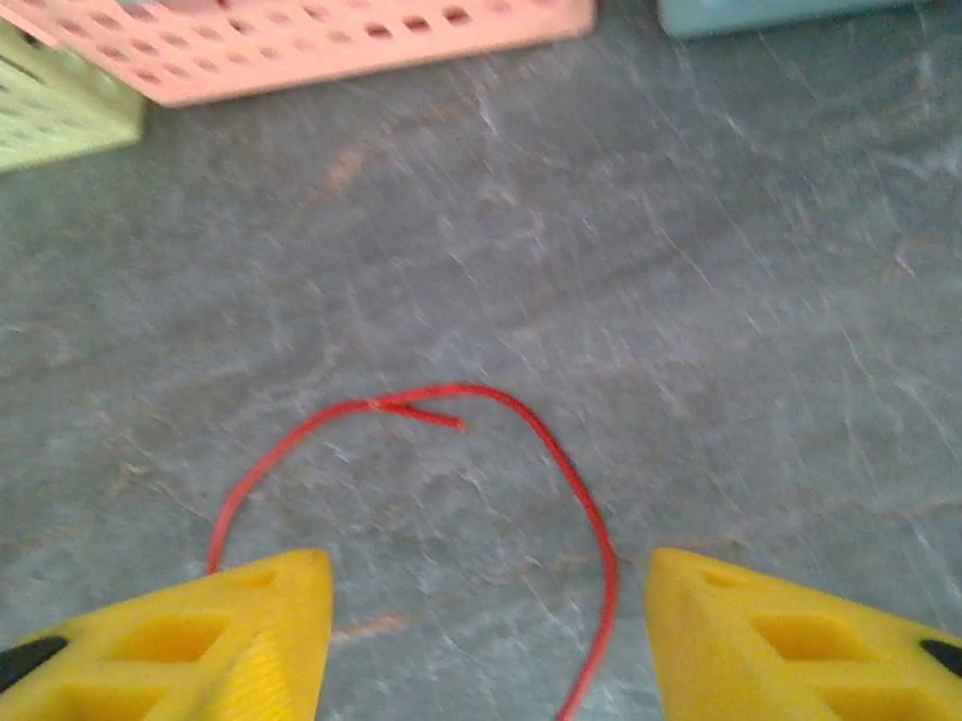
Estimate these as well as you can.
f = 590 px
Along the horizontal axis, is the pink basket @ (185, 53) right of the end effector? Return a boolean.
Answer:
False
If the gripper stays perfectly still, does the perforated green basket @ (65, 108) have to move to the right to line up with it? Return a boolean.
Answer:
True
